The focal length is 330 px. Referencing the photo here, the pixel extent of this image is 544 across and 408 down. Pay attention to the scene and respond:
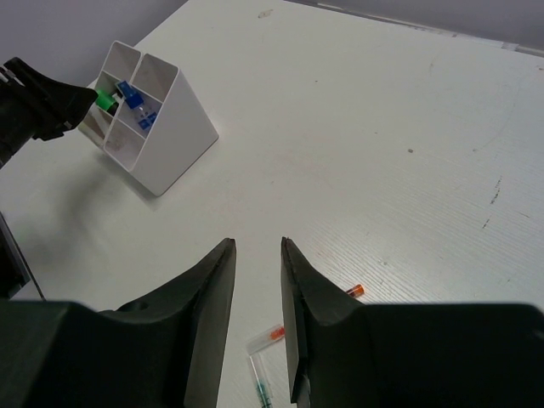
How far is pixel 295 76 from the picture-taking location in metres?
0.568

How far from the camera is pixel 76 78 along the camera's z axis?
78.8 cm

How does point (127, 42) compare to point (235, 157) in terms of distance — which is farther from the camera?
point (127, 42)

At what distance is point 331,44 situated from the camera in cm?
58.1

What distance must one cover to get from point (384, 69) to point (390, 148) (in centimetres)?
15.7

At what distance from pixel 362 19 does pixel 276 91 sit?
21.0 cm

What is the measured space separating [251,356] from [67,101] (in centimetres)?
41.1

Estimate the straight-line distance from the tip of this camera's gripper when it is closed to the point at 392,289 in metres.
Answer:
0.252

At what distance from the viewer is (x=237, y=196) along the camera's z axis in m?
0.475

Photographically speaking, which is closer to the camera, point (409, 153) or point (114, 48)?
point (409, 153)

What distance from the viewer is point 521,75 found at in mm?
436

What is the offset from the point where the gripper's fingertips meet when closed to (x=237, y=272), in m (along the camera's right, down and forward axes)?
(-0.037, 0.062, 0.266)

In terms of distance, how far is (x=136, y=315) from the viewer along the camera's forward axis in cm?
6.3

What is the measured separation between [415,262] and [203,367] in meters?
0.325

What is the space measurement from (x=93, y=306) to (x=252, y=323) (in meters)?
0.235

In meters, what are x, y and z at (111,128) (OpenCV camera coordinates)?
(-0.244, -0.122, 0.503)

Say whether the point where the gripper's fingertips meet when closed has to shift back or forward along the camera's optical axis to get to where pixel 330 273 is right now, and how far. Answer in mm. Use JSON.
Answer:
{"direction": "forward", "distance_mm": 231}

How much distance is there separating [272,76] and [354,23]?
0.179 meters

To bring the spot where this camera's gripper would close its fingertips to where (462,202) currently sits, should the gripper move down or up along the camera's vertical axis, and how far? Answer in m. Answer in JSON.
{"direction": "up", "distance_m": 0.024}

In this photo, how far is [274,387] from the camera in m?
0.338

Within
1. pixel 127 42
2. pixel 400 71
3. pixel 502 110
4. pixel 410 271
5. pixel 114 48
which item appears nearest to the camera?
pixel 410 271

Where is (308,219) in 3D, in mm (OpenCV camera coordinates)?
(45, 13, 423)

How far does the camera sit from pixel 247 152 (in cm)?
51.2

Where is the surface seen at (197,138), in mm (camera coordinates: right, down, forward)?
(-116, -109, 515)

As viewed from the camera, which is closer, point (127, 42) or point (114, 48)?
point (114, 48)

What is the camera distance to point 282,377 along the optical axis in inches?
13.39

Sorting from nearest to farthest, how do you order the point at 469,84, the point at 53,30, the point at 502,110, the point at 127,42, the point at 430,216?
1. the point at 430,216
2. the point at 502,110
3. the point at 469,84
4. the point at 53,30
5. the point at 127,42
